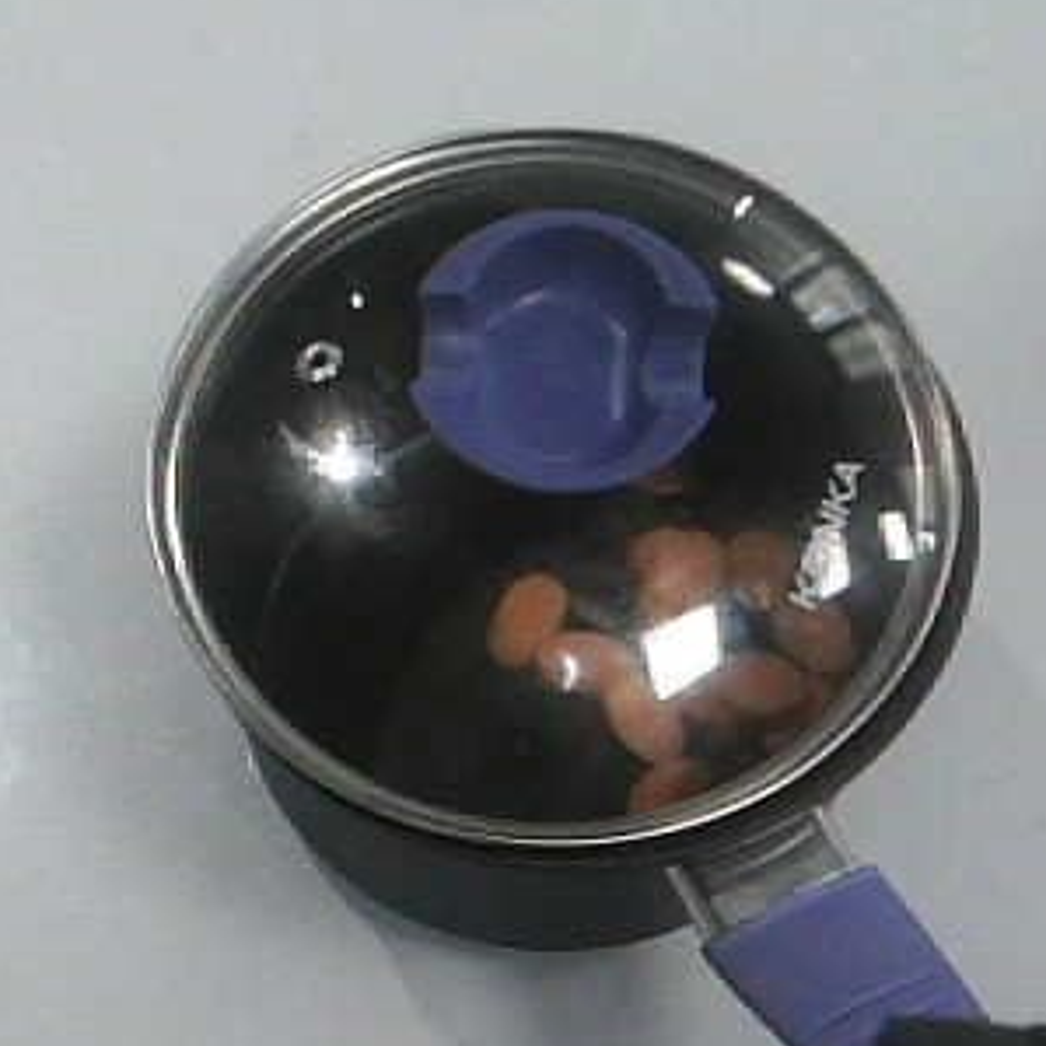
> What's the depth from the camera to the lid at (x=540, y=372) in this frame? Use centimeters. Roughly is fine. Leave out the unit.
33
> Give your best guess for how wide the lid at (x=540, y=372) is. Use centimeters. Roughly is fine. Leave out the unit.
17
